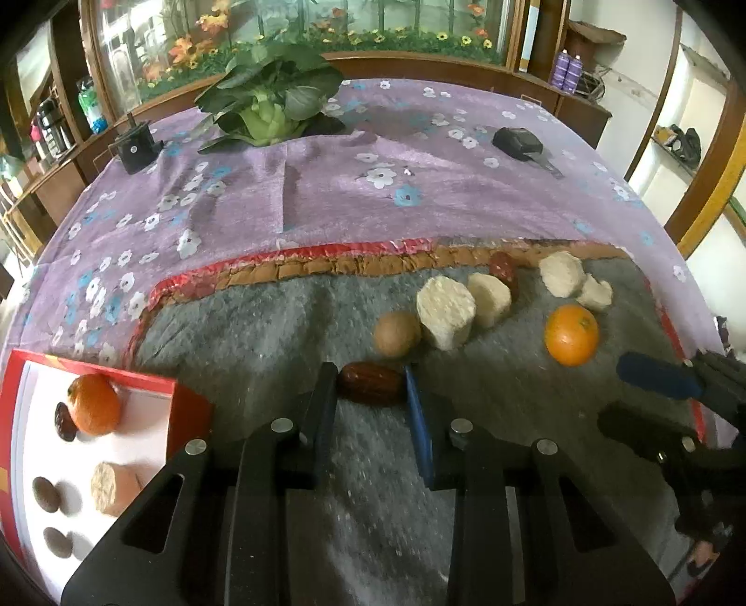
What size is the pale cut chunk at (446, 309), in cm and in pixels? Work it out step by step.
Actual size ≈ 3.3 cm
Edge pixels: (432, 277), (462, 343)
Size in the image = √((462 - 432)² + (343 - 277)²) = 72 px
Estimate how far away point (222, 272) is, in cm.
15.3
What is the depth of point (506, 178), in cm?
23.5
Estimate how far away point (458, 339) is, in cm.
12.6
